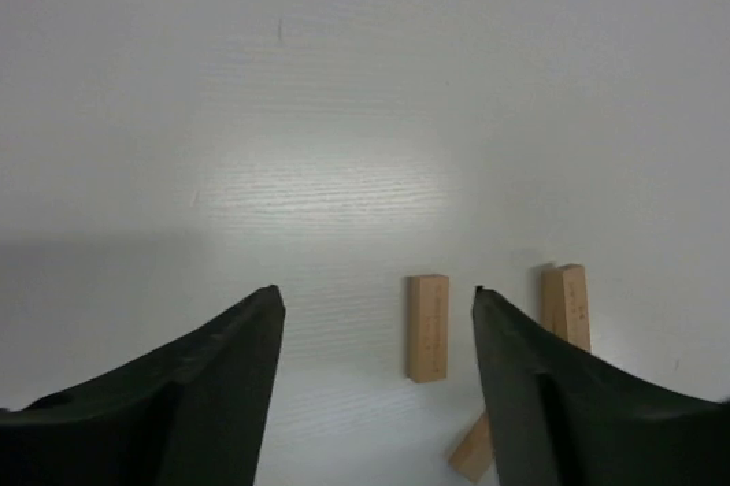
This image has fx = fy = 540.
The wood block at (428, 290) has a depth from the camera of 0.373 m.
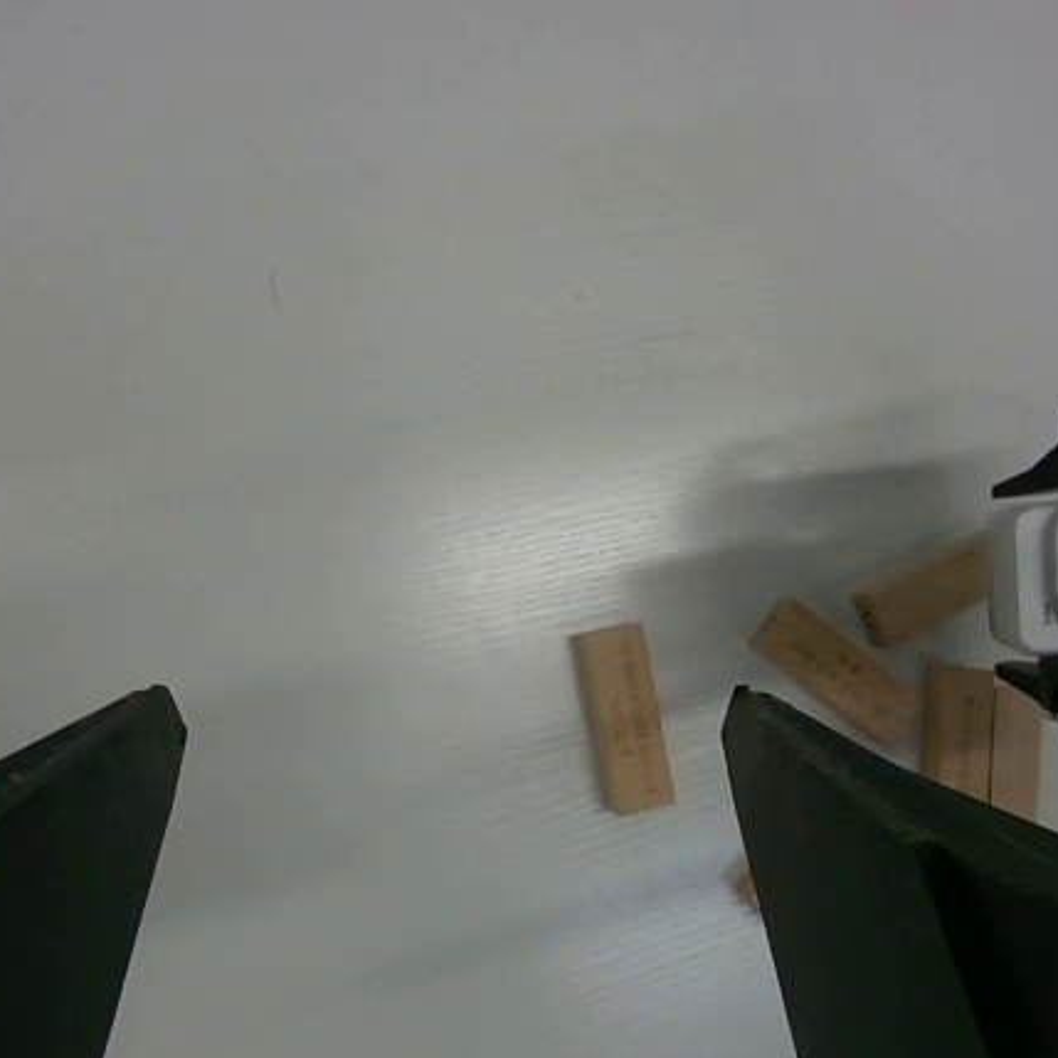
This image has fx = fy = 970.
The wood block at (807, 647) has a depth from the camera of 0.402 m.
